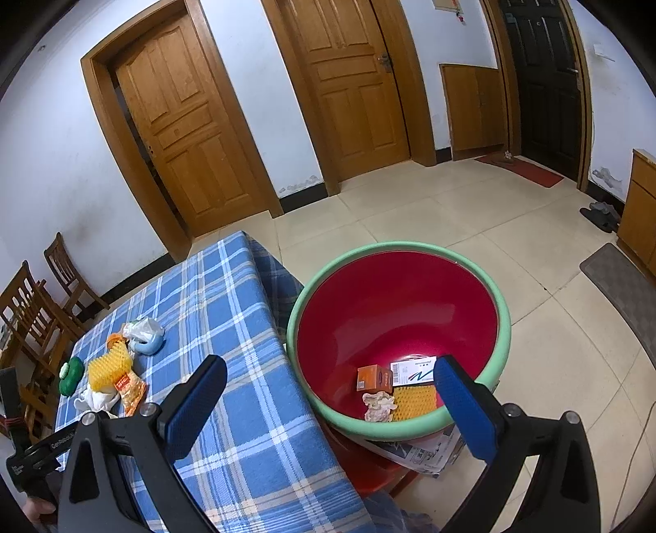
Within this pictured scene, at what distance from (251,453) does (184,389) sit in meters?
0.126

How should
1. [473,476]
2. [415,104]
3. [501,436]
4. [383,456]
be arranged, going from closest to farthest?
[501,436]
[383,456]
[473,476]
[415,104]

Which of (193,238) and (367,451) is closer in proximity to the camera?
(367,451)

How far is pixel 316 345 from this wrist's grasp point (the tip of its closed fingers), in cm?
21.5

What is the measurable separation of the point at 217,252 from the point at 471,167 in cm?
204.5

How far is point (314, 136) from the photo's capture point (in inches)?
59.33

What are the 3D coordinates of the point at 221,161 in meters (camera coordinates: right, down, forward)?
(-0.828, -0.947, 1.642)

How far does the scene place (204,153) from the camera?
1.573 metres

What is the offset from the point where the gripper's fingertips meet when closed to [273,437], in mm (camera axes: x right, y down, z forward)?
(-44, 82, 38)

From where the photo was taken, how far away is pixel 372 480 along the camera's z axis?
0.218m

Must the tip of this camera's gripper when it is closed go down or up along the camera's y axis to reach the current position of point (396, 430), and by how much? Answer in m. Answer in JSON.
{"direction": "down", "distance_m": 0.077}

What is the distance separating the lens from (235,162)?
166.1 centimetres

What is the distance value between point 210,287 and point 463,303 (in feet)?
1.174

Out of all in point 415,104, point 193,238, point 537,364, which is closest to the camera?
point 537,364

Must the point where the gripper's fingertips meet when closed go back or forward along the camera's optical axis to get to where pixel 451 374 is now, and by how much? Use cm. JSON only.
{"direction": "back", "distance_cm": 3.9}

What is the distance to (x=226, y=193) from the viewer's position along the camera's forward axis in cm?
182.5

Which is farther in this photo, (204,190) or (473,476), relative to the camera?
(204,190)

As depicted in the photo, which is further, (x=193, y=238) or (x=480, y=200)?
(x=193, y=238)

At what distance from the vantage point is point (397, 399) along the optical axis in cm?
40.0

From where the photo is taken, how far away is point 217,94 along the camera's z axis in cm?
125.3

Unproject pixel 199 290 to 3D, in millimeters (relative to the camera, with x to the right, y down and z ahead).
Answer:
(-199, 8, 351)

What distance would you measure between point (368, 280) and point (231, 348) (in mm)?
208

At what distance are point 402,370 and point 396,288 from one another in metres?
0.169

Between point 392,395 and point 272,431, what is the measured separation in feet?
0.989

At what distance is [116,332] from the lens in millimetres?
351

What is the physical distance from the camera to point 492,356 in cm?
17.3

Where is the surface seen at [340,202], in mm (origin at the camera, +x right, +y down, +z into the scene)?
(81, -573, 1693)
